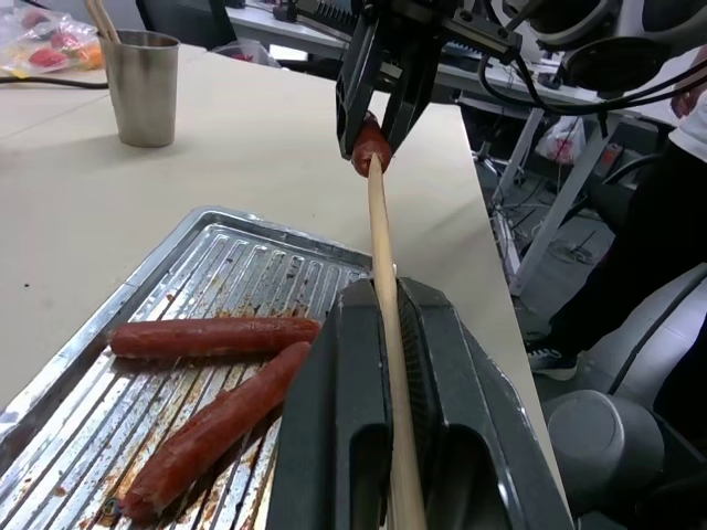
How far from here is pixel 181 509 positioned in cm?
15.4

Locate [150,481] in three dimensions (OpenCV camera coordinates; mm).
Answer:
(-69, 73, 147)

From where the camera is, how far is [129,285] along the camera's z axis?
0.235 meters

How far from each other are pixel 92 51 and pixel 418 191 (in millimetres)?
465

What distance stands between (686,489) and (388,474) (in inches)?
14.99

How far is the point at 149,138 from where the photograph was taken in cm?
40.8

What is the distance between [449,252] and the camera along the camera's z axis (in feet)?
1.155

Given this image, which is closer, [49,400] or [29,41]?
[49,400]

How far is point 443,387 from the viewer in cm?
6.3

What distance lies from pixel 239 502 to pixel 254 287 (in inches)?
4.94

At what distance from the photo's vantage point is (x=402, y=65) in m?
0.202

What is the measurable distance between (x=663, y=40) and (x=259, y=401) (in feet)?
1.146

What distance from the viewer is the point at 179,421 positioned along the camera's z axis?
0.182 metres

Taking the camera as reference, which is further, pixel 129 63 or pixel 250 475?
pixel 129 63

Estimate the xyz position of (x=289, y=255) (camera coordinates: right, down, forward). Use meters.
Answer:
(-0.042, -0.008, 0.293)

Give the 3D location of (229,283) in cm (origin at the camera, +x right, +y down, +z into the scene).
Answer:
(-7.3, 0.9, 25.8)

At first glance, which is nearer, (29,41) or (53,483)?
(53,483)

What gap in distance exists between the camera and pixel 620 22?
0.300 m

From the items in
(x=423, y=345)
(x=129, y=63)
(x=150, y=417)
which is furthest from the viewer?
(x=129, y=63)

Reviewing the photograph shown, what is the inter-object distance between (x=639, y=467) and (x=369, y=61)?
0.373 metres

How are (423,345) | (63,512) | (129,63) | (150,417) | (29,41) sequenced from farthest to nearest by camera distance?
(29,41), (129,63), (150,417), (63,512), (423,345)

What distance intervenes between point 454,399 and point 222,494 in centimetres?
13.6

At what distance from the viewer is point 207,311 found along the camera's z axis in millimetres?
238
